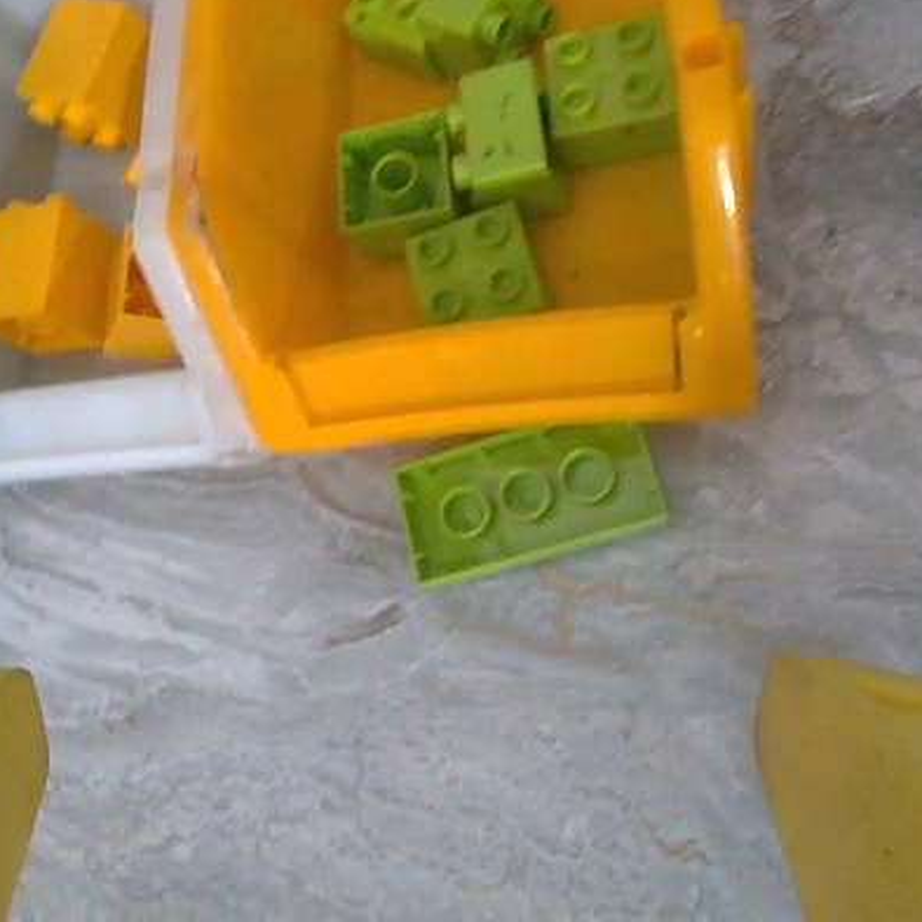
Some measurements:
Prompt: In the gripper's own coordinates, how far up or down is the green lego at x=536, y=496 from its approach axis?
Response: Down: 5.6 cm

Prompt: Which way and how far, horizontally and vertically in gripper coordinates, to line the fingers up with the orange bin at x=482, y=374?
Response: Right: 2.1 cm, down: 2.1 cm

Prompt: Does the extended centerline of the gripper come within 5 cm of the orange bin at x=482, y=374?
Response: Yes

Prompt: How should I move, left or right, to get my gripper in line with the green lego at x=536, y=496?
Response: Right

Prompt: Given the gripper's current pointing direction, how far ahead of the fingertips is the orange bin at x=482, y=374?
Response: Roughly 12.1 cm

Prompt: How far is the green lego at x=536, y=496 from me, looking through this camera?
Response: Roughly 22.9 cm

